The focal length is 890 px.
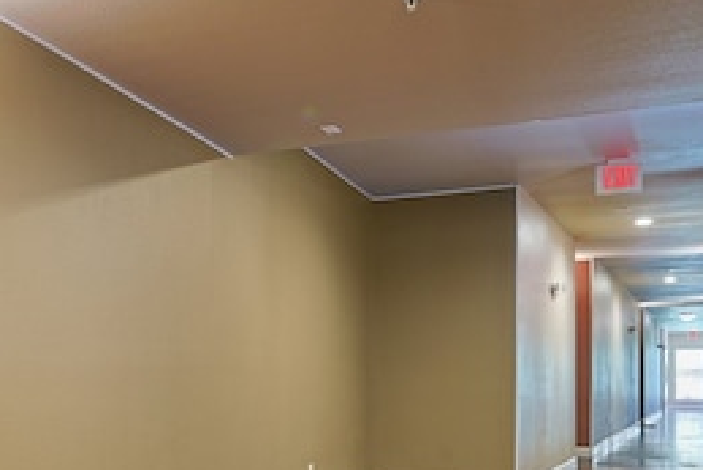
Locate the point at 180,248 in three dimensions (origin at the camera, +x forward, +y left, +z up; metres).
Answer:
(4.31, 0.84, -0.06)

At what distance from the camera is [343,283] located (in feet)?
23.3

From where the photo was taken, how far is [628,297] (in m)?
17.3

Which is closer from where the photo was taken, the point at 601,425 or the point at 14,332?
the point at 14,332

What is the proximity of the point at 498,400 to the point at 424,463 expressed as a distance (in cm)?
80

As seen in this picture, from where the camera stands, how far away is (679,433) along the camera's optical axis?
17358mm

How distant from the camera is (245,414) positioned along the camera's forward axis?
5.00 metres

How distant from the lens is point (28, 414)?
300cm

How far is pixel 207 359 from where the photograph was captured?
4.55 metres

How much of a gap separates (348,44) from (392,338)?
4754 mm

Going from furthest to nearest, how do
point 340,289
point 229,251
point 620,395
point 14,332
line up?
point 620,395, point 340,289, point 229,251, point 14,332

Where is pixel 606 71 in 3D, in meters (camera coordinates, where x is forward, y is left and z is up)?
(3.82, -0.94, 0.60)

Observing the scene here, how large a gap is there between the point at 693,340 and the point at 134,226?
28660 millimetres

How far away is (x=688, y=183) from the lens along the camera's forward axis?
7.78 m

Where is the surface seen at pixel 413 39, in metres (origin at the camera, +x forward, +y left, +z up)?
(3.41, -0.19, 0.67)

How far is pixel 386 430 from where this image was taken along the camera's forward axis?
25.4ft

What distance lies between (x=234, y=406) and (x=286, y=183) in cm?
166

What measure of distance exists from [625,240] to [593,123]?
5.60 meters

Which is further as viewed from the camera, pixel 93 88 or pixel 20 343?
pixel 93 88

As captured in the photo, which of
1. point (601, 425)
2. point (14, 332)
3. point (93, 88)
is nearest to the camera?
point (14, 332)

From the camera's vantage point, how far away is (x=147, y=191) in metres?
4.02

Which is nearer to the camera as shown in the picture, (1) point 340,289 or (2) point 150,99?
(2) point 150,99

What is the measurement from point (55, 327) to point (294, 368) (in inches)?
111
